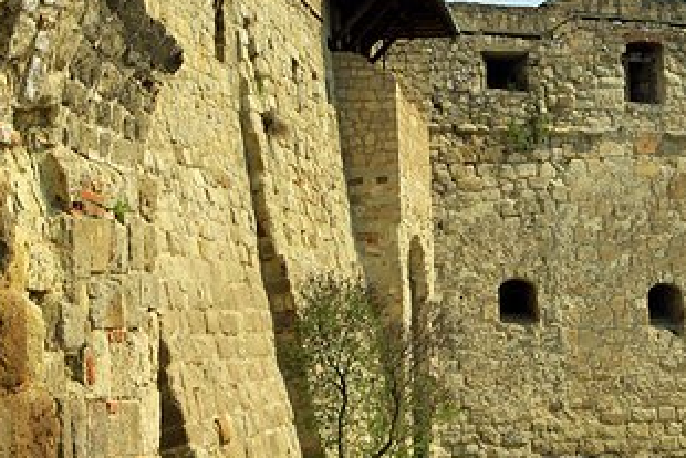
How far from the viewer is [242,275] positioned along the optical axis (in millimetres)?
18211

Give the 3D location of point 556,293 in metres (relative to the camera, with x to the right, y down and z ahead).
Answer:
(3.87, 1.17, 27.89)

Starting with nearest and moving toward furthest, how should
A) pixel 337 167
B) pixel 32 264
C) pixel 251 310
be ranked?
pixel 32 264 → pixel 251 310 → pixel 337 167

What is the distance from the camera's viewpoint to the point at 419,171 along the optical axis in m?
26.2

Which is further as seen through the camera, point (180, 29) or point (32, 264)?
point (180, 29)

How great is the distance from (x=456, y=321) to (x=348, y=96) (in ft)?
16.9

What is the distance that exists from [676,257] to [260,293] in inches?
479

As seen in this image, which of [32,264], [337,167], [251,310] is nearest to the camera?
[32,264]

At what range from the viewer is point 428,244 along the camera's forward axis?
26.6 metres

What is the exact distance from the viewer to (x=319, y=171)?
72.2 ft

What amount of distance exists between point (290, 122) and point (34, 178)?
14.4 metres

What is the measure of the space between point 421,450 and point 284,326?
3.45 m

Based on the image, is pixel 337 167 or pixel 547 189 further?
pixel 547 189

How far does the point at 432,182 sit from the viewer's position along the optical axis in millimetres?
27625

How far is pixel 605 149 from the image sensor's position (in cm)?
2850

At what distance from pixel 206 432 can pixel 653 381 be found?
14361mm

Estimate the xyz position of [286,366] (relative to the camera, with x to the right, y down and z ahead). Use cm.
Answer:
(-68, 169, 1922)

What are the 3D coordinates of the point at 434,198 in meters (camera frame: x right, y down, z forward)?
(1.64, -0.55, 27.60)

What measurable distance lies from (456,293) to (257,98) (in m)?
9.00

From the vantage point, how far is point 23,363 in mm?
5627

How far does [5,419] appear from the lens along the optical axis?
215 inches

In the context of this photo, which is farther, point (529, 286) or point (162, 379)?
point (529, 286)

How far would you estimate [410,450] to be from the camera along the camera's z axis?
20.8 m
